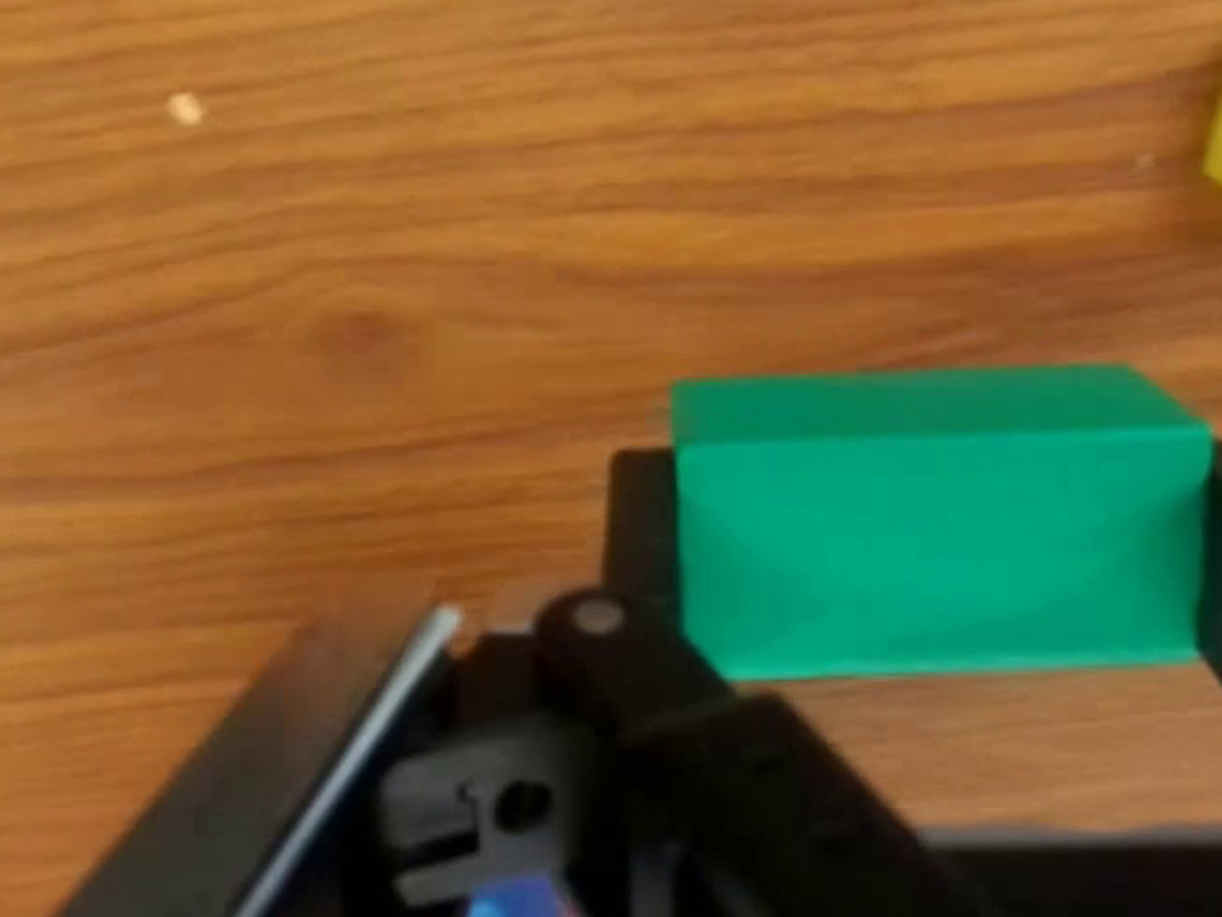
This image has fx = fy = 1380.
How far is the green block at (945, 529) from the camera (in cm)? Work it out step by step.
Real size ~ 3.7 cm
Edges: (940, 372), (951, 671)
Size in pixels = sqrt((951 - 940)**2 + (671 - 372)**2) = 299 px
Distance = focal length * real size / size in pixels = 1380 * 3.7 / 299 = 17.1 cm
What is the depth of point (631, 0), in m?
0.238
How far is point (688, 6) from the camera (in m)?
0.238
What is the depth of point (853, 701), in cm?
27.4
